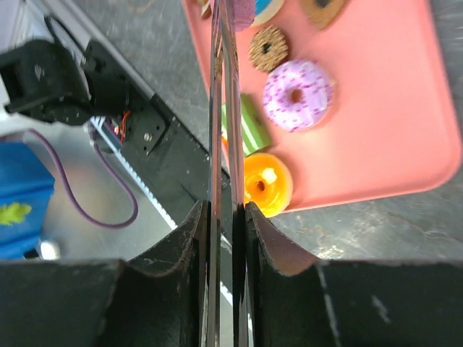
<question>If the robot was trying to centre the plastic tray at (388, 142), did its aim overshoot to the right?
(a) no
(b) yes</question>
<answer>a</answer>
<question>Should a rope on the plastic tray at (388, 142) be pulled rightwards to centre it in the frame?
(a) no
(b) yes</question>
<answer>a</answer>
